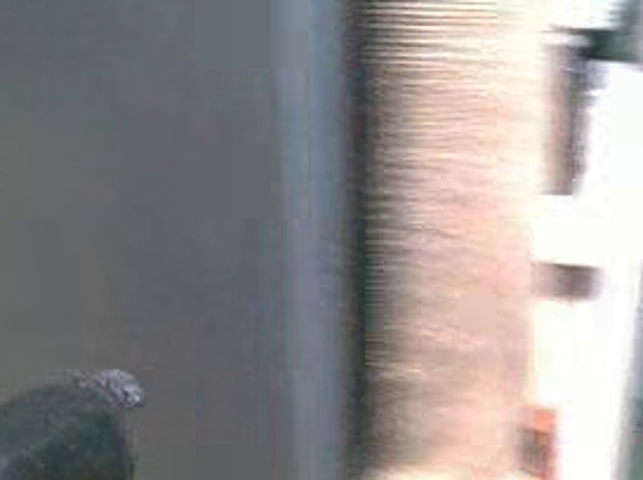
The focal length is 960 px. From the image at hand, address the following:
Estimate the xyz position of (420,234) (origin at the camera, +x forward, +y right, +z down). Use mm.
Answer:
(252, 26, -1)

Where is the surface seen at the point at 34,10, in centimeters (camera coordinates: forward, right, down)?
(24.8, -7.1, -5.7)

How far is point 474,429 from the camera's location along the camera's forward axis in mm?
283

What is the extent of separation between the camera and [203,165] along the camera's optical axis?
0.247 meters

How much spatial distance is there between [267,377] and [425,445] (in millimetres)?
49

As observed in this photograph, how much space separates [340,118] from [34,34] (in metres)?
0.081

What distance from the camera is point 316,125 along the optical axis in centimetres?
23.7

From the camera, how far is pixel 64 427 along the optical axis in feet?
0.274

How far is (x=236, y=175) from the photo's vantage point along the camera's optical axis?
24.6 cm

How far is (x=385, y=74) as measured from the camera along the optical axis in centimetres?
23.5

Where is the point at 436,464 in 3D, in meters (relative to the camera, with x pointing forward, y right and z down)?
(0.269, 0.033, 0.065)

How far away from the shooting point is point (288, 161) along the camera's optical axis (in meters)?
0.241

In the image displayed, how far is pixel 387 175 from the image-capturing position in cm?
24.1

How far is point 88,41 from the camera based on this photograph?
246 mm
